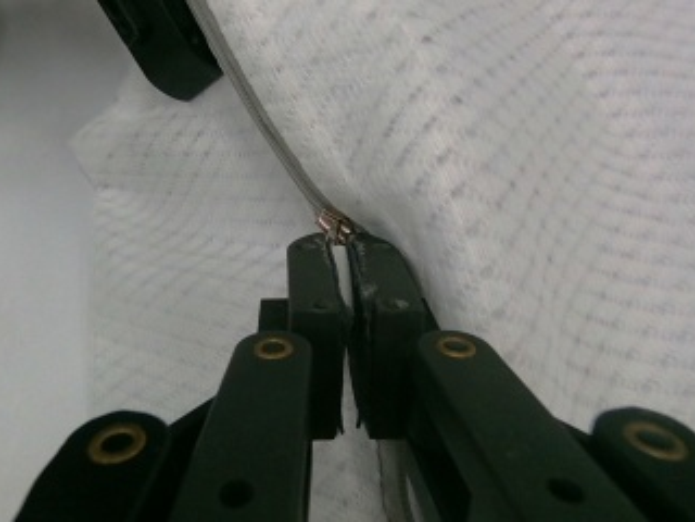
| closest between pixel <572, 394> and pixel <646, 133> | pixel <572, 394> |
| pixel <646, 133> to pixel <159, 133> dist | 14 centimetres |
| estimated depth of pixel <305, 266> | 9 centimetres |
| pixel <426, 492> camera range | 7 centimetres |
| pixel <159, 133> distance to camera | 15 centimetres |
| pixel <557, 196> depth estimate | 13 centimetres |
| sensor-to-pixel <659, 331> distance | 11 centimetres |
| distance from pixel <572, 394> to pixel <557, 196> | 5 centimetres |
